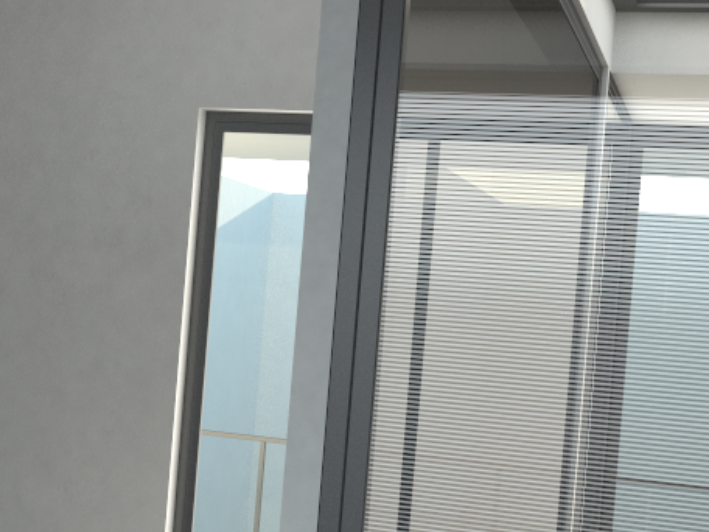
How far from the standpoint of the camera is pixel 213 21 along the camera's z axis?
6728mm

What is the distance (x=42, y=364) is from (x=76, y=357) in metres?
0.20

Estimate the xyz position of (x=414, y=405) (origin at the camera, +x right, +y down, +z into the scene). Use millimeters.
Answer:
(75, 175, 1739)

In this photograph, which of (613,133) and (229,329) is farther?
(229,329)

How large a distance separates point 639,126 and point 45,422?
5580 mm

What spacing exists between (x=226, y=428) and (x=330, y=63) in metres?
5.07

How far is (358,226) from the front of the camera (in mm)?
1765

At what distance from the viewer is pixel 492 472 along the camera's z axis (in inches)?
67.3

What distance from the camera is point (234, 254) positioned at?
6.74m

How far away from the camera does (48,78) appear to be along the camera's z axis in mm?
6945

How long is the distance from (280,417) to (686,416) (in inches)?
200

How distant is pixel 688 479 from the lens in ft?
5.41

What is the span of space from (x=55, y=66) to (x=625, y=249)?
18.6 ft

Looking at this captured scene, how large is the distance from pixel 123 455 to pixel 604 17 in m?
5.37

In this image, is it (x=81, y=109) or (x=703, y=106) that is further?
(x=81, y=109)

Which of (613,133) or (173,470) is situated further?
(173,470)

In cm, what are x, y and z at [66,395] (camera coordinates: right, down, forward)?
(-145, 65, 683)

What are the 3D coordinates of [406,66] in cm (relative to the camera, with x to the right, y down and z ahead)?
(6, -25, 176)

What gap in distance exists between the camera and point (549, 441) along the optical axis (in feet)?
5.56

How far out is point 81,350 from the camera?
6.82m

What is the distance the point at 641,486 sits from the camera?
5.46ft
